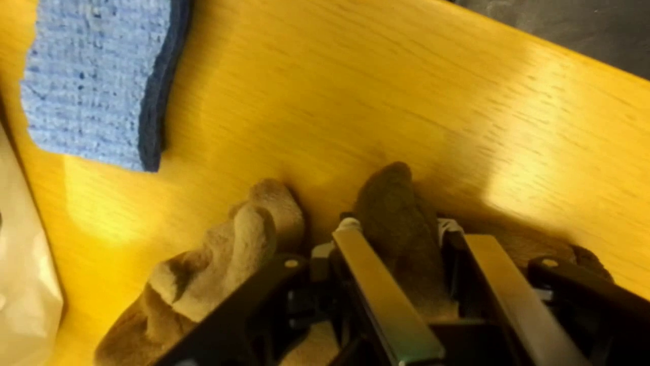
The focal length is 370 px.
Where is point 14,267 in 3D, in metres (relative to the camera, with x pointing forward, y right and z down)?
(0.231, -0.193, 0.051)

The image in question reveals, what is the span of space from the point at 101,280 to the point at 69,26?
149 mm

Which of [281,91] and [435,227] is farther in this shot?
[281,91]

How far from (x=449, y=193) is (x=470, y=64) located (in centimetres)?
6.1

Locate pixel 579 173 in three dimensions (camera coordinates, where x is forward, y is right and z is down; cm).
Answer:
(17.3, 11.7, -0.6)

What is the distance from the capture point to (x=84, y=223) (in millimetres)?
225

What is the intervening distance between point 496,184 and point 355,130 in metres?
0.073

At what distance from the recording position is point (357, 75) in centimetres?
17.7

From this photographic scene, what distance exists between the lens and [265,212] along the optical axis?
16.1 centimetres

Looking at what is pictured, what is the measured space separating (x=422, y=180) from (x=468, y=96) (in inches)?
1.75

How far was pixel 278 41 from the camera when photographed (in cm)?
17.9

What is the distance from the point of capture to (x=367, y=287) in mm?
98

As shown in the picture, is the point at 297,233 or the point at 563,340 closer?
the point at 563,340

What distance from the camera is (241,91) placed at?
188 millimetres

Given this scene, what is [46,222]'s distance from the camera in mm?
229

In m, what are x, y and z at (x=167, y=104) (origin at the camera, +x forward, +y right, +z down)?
(0.196, -0.084, -0.042)

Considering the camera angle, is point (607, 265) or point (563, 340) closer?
point (563, 340)

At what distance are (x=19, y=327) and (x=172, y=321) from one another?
0.573 feet

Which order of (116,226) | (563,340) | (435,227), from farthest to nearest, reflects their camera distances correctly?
1. (116,226)
2. (435,227)
3. (563,340)

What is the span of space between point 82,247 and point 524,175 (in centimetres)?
25.4

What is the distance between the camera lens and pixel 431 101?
175 millimetres

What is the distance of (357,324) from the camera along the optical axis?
9.6cm

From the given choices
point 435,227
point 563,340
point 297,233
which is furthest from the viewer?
point 297,233
